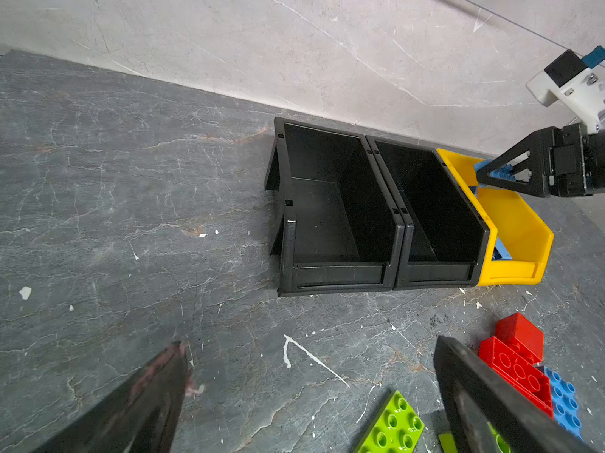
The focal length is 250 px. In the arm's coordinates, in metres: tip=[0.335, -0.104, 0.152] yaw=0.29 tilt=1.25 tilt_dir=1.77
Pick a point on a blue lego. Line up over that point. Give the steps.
Blue lego: pixel (565, 406)
Going straight down, the gripper lands at: (260, 421)
Gap right in the image ~ 0.300 m
Gap up in the image ~ 0.017 m
Image right, in the arm's axes = (cos(yaw), sin(yaw)) = (cos(0.29), sin(0.29)) = (0.958, 0.286)
Image up, in the arm's axes = (-sin(yaw), cos(yaw)) = (-0.286, 0.958)
Move = gap right * image right + gap up * image up = 0.300 * (0.958, 0.286) + 0.017 * (-0.286, 0.958) = (0.283, 0.102) m
New position = tip + move = (0.335, -0.104) + (0.283, 0.102) = (0.618, -0.002) m
Length of the move = sqrt(0.283**2 + 0.102**2) = 0.301 m
Lined up before moving (within 0.02 m)? 0.301 >= 0.02, so no
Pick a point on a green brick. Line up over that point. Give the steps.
Green brick: pixel (396, 428)
Going straight down, the gripper lands at: (260, 421)
Gap right in the image ~ 0.109 m
Gap up in the image ~ -0.002 m
Image right, in the arm's axes = (cos(yaw), sin(yaw)) = (cos(0.29), sin(0.29)) = (0.958, 0.286)
Image up, in the arm's axes = (-sin(yaw), cos(yaw)) = (-0.286, 0.958)
Move = gap right * image right + gap up * image up = 0.109 * (0.958, 0.286) + (-0.002) * (-0.286, 0.958) = (0.105, 0.029) m
New position = tip + move = (0.335, -0.104) + (0.105, 0.029) = (0.440, -0.075) m
Length of the move = sqrt(0.105**2 + 0.029**2) = 0.109 m
Lined up before moving (within 0.02 m)? 0.109 >= 0.02, so no
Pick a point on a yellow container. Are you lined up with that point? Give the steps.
Yellow container: pixel (512, 221)
Going straight down, the gripper lands at: (260, 421)
Gap right in the image ~ 0.331 m
Gap up in the image ~ 0.223 m
Image right, in the arm's axes = (cos(yaw), sin(yaw)) = (cos(0.29), sin(0.29)) = (0.958, 0.286)
Image up, in the arm's axes = (-sin(yaw), cos(yaw)) = (-0.286, 0.958)
Move = gap right * image right + gap up * image up = 0.331 * (0.958, 0.286) + 0.223 * (-0.286, 0.958) = (0.253, 0.308) m
New position = tip + move = (0.335, -0.104) + (0.253, 0.308) = (0.588, 0.204) m
Length of the move = sqrt(0.253**2 + 0.308**2) = 0.399 m
Lined up (within 0.02 m)? 0.399 >= 0.02, so no
